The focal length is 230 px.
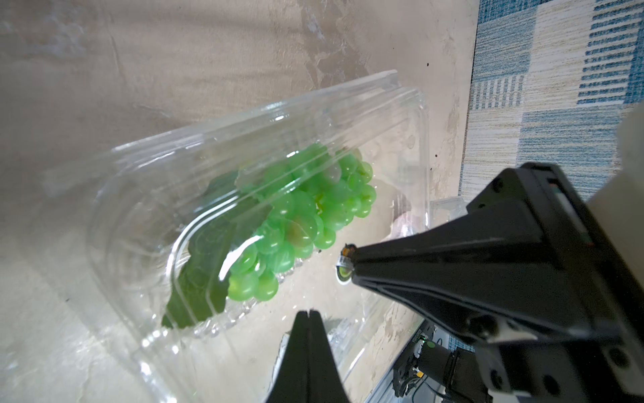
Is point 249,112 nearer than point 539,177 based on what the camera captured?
No

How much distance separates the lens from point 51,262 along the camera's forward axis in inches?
3.97

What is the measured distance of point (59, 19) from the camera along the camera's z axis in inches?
3.68

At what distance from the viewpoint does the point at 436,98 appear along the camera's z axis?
15.76 inches

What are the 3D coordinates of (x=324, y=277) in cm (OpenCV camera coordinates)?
(1.3, 8.1, 23.8)

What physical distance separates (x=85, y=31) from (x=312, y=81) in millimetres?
139

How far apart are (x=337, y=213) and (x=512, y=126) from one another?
65.6 cm

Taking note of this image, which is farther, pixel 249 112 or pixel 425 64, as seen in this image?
pixel 425 64

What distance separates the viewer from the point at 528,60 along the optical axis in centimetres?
52.6

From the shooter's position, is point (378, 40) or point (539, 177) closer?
point (539, 177)

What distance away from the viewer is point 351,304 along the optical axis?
28.3 centimetres

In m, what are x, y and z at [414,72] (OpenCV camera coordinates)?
(0.150, -0.167, 0.327)

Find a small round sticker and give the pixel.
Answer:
(344,266)

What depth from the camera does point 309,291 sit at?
0.22 m

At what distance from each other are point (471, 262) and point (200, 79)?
0.17 meters

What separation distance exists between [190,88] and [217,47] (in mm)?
30

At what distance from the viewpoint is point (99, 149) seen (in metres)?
0.11

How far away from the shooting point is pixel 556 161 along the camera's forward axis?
51.3cm
